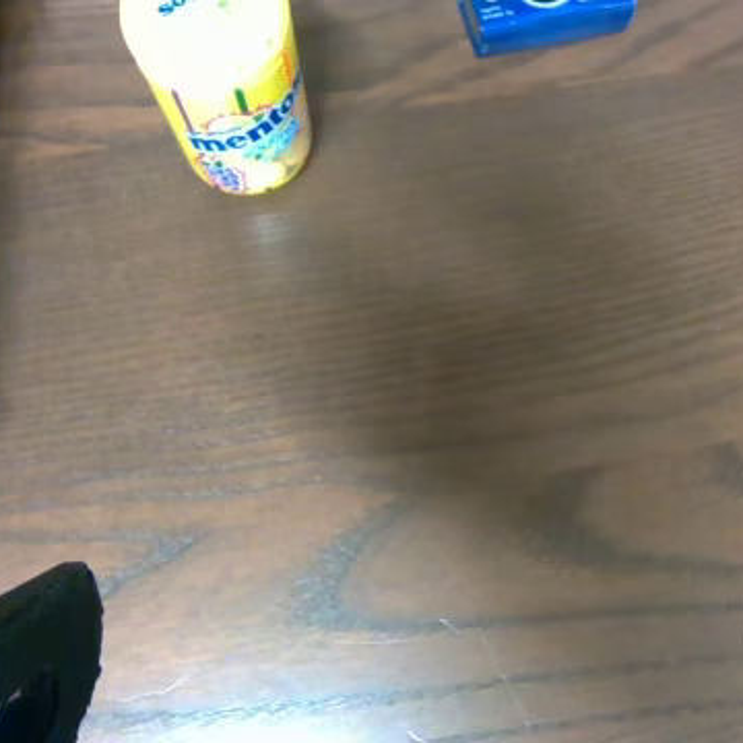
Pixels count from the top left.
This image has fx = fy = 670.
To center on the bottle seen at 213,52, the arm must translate left.
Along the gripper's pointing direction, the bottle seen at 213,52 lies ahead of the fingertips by 169 millimetres.
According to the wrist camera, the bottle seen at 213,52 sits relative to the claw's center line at 75 millimetres up.
